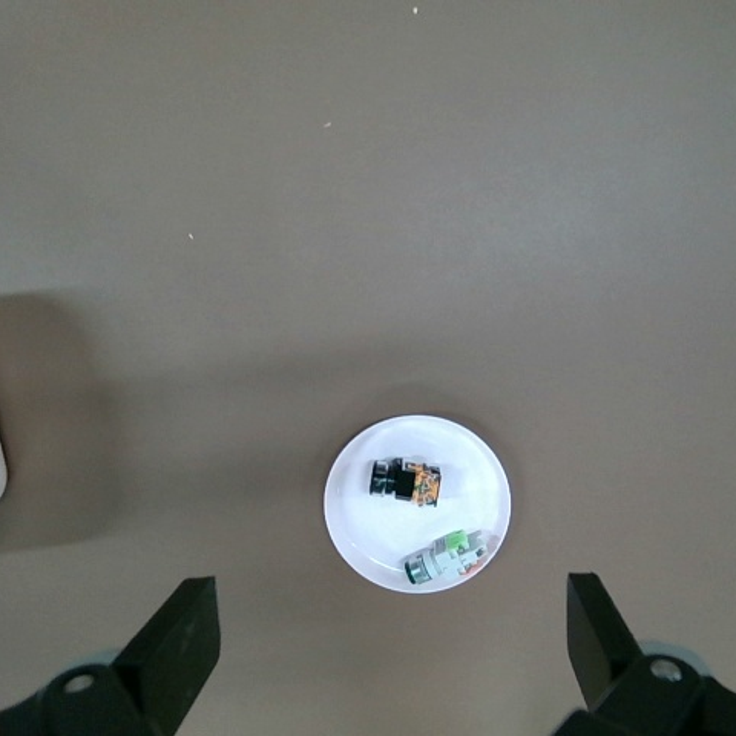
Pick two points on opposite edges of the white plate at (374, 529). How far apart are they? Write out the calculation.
Physical span: about 18.2 cm
Edges: (325, 504), (509, 504)
Apparent span = 509 - 325 = 184 px
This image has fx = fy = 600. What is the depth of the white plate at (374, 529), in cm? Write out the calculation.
Depth = focal length * physical span / apparent span = 600 * 18.2 / 184 = 59.3 cm
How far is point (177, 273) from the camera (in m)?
0.567
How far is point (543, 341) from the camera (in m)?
0.575
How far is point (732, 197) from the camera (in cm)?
55.4
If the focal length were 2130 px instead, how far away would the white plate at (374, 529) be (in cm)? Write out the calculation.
Depth = focal length * physical span / apparent span = 2130 * 18.2 / 184 = 210.7 cm
